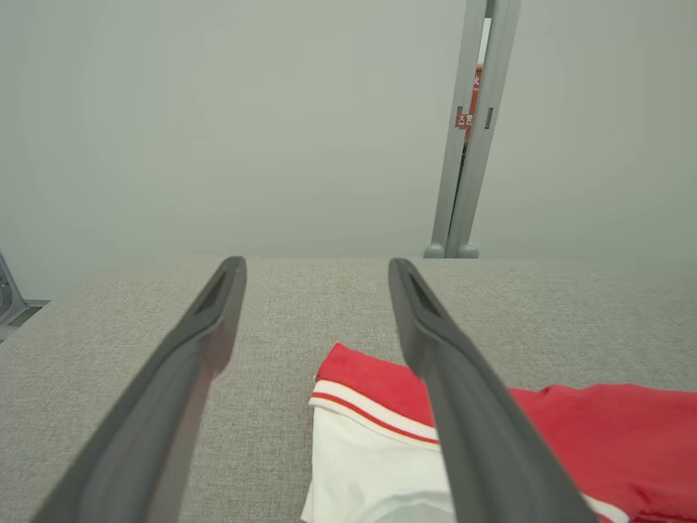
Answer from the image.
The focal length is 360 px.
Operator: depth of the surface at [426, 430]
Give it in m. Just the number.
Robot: 0.208
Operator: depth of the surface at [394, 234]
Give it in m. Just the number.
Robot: 0.729
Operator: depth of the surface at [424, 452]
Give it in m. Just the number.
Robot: 0.191
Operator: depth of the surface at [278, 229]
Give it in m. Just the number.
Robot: 0.711
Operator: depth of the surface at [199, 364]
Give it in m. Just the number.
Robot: 0.070
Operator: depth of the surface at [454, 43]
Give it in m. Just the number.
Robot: 0.565
